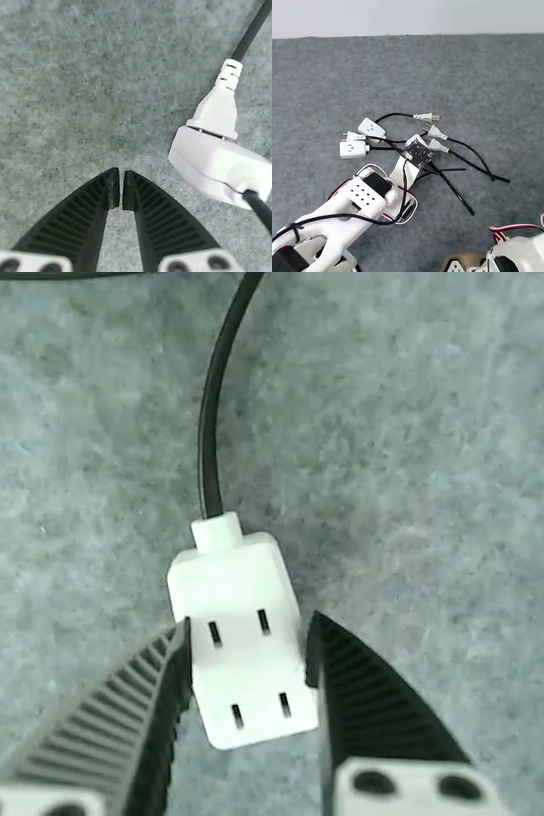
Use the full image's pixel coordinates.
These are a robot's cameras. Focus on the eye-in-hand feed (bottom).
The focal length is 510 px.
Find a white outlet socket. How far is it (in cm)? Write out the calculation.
Pixel: (240, 646)
Edge pixels: (211, 518), (270, 739)
Apparent size = sqrt((270 - 211)^2 + (739 - 518)^2) = 229 px
True size ≈ 5.3 cm
Depth = focal length * true size / apparent size = 510 * 5.3 / 229 = 11.8 cm
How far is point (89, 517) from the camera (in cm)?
13.2
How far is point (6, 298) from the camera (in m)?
0.119
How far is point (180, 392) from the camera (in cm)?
12.6
